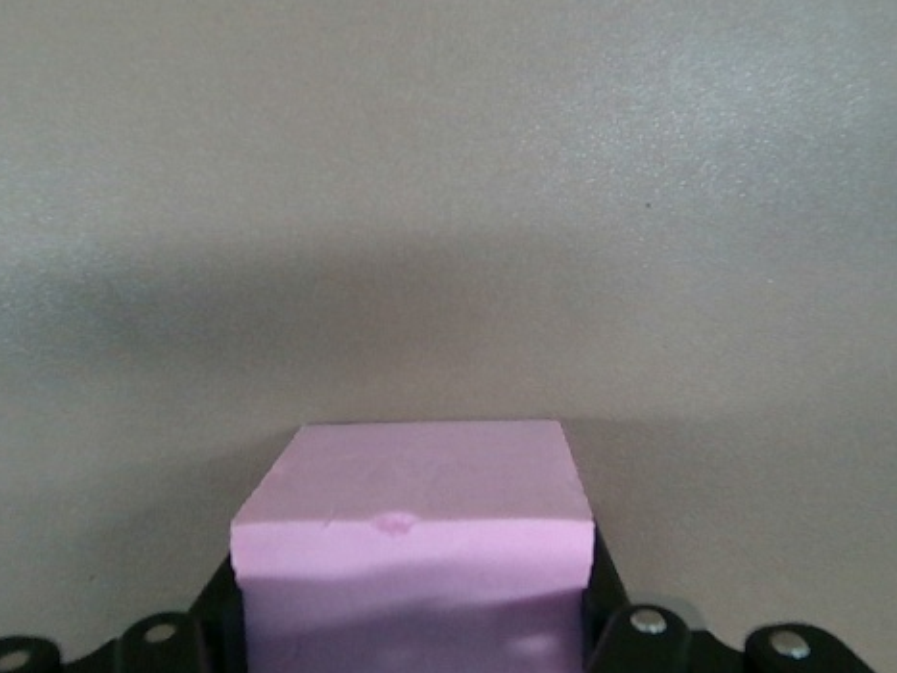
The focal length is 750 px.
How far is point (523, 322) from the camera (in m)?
0.180
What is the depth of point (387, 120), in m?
0.176
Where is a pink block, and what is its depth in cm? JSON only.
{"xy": [412, 556], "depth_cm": 12.2}
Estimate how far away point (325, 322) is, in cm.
18.0
